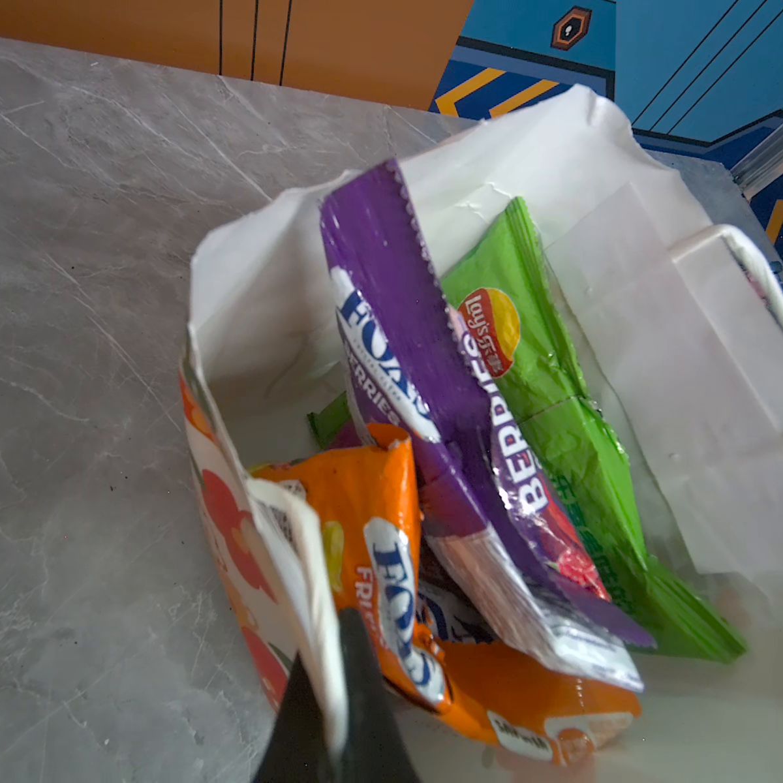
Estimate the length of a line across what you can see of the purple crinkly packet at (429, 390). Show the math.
Physical span ~ 12.6 cm
Edge pixels: (326, 199), (582, 675)
Span in pixels = sqrt((582 - 326)**2 + (675 - 199)**2) = 540 px
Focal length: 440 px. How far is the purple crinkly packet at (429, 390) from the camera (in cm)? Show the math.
Distance from the camera = focal length * physical span / span in pixels = 440 * 12.6 / 540 = 10.3 cm
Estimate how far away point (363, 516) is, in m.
0.105
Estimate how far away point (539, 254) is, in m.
0.187
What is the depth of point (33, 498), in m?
0.302
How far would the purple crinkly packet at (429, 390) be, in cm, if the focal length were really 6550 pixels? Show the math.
Distance from the camera = focal length * physical span / span in pixels = 6550 * 12.6 / 540 = 152.8 cm
